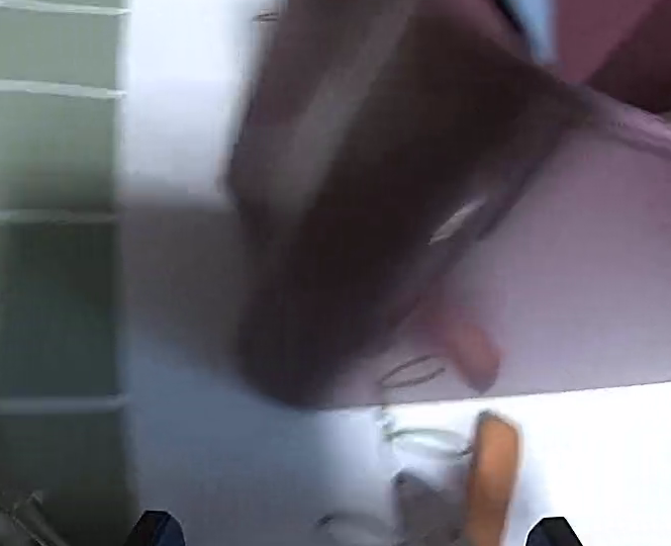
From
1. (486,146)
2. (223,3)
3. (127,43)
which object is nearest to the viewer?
(486,146)

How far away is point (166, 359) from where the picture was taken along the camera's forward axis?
0.14 meters

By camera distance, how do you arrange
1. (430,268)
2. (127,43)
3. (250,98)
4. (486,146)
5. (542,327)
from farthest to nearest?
(127,43)
(250,98)
(542,327)
(430,268)
(486,146)

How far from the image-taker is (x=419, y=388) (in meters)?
0.15

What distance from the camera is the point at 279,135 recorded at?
125mm

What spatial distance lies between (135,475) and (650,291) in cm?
11.3

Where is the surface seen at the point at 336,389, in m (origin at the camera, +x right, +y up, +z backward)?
(0.000, -0.026, -0.136)

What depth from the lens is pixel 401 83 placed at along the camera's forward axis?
0.07m

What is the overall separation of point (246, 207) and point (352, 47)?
0.08m

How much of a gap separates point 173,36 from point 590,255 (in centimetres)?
16.4

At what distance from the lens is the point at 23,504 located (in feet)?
0.36

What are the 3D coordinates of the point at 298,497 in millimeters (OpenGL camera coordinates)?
(-9, -50, -133)

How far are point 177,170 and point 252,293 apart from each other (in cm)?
4.6

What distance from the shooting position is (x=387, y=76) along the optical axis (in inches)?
2.96

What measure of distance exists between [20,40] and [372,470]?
0.555 feet

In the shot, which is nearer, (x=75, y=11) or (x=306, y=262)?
(x=306, y=262)

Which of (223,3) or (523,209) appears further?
(223,3)

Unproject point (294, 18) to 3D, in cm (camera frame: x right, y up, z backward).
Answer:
(-0.8, 5.0, -11.5)

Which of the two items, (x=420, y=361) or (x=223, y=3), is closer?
(x=420, y=361)

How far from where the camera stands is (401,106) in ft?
0.25

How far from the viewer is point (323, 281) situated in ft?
0.35

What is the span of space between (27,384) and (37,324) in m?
0.01

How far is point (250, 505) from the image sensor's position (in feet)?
0.42
